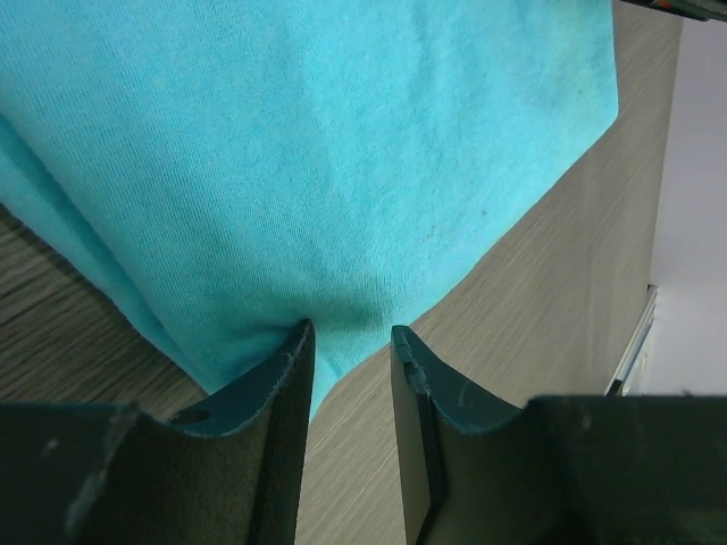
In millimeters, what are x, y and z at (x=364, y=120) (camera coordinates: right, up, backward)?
(0, 48, -139)

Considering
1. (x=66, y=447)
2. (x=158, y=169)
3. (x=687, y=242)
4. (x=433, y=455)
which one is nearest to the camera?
(x=66, y=447)

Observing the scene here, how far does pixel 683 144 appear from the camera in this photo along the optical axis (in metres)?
0.602

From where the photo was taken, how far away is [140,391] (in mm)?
119

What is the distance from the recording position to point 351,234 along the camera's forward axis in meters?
0.143

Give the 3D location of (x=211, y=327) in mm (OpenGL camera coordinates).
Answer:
(-42, -14, -121)

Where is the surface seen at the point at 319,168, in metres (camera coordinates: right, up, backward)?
(-0.013, 0.031, -0.132)

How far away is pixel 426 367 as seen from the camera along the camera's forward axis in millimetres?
101

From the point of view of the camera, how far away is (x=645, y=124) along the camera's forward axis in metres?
0.469

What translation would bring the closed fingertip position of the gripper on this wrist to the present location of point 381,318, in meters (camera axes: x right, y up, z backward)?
(0.009, 0.003, -0.009)

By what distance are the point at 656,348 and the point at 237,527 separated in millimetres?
943

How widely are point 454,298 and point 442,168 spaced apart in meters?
0.091

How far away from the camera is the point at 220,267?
116 mm

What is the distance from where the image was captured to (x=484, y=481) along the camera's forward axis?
0.168ft

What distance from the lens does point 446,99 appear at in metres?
0.159

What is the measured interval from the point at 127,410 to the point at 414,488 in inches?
2.66

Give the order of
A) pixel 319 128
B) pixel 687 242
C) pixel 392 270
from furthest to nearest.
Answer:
pixel 687 242 → pixel 392 270 → pixel 319 128

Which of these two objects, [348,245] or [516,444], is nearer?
[516,444]

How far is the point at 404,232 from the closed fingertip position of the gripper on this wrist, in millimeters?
39

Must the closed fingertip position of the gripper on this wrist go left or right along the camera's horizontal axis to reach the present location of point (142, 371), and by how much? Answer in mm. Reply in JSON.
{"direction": "left", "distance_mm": 56}

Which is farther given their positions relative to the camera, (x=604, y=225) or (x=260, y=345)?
(x=604, y=225)

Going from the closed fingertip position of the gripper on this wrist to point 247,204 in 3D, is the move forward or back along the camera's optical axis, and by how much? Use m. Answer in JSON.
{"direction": "back", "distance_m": 0.033}

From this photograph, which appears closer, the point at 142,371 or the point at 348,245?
the point at 142,371

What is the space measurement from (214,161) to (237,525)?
8.0 centimetres

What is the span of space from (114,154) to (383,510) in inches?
8.27

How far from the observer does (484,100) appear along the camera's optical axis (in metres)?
0.171

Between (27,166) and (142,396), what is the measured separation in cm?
6.4
